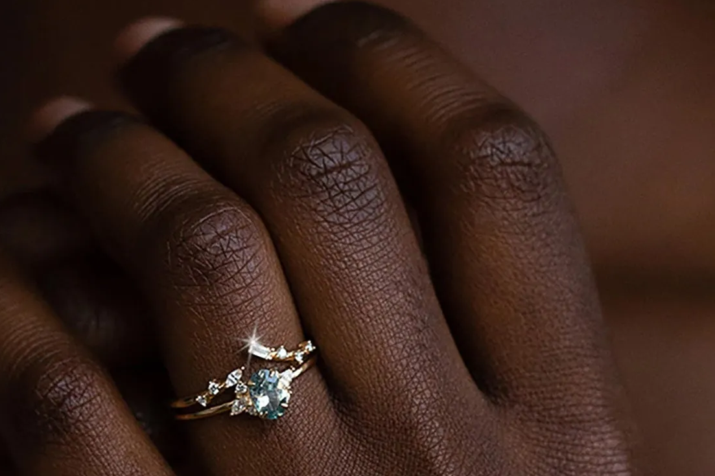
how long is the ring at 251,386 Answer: Roughly 0.019 metres.
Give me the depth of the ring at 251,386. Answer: Roughly 0.216 metres.
